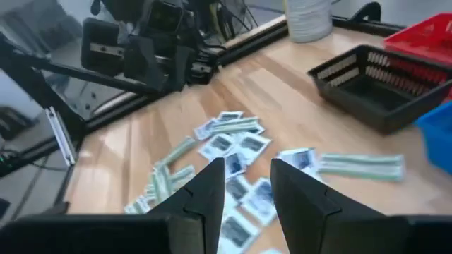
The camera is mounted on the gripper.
How far apart sideways are the gripper tips and the blue bin at (433,123), and in what direction? -> right by 8.0 in
With 10 in more along my pointing direction, would I still be short of the blue bin at (433,123)? Return a boolean. -> false
